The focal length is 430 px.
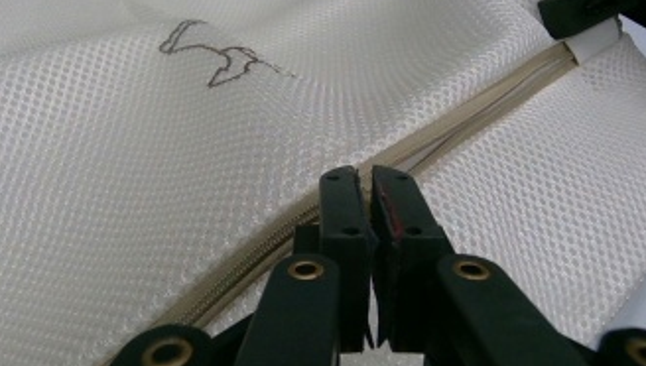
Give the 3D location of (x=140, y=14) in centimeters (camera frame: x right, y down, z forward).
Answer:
(-12.3, -11.3, 28.5)

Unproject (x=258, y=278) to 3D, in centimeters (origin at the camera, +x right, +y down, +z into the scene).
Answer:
(-1.9, 2.8, 12.7)

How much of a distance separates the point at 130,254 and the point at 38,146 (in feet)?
0.248

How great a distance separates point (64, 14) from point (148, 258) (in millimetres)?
209

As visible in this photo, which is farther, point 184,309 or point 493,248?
point 493,248

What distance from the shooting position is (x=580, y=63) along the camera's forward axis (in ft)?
0.747

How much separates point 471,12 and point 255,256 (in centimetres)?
16.4

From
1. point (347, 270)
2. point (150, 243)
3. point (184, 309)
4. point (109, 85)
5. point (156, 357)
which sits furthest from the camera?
point (109, 85)

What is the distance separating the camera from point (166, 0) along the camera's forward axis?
0.980ft

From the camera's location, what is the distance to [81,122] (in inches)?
7.86

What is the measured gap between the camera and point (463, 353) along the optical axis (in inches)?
2.40

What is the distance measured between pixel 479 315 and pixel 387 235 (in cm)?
2.7

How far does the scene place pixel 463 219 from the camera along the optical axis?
16.7 centimetres

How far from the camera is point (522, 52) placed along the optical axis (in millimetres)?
206

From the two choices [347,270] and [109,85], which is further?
[109,85]

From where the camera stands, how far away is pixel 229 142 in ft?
0.593

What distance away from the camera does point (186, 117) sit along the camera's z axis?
0.671 ft

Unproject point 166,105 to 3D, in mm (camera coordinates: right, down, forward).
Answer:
(-78, -39, 211)

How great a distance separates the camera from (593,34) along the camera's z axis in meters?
0.230

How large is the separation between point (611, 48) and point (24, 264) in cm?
31.1

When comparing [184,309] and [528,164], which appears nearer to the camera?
[184,309]

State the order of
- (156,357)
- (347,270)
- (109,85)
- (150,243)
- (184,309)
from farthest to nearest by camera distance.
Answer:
(109,85), (150,243), (184,309), (347,270), (156,357)
